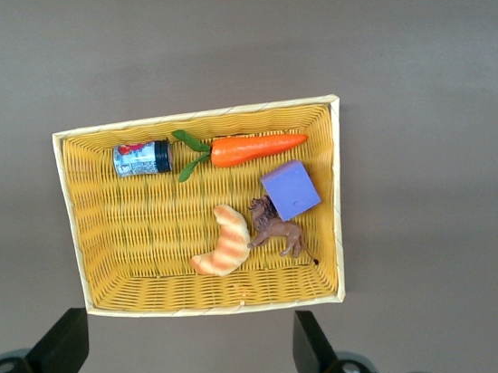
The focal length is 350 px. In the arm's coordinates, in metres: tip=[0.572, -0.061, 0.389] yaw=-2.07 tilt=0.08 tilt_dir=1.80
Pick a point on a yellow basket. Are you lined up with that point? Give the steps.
Yellow basket: pixel (196, 117)
Where the gripper would land: (223, 186)
Gap right in the picture: about -0.034 m
Gap up in the picture: about 0.104 m
Picture right, in the arm's axes = (cos(yaw), sin(yaw)) = (cos(-2.07), sin(-2.07)) = (-0.479, -0.878)
Picture up, in the arm's axes = (-sin(yaw), cos(yaw)) = (0.878, -0.479)
Move = gap right * picture right + gap up * picture up = -0.034 * (-0.479, -0.878) + 0.104 * (0.878, -0.479) = (0.108, -0.020) m
New position = tip + move = (0.572, -0.061) + (0.108, -0.020) = (0.680, -0.081) m
Distance to move = sqrt(0.108^2 + (-0.020)^2) = 0.110 m
Lined up (within 0.02 m)? 0.110 >= 0.02, so no
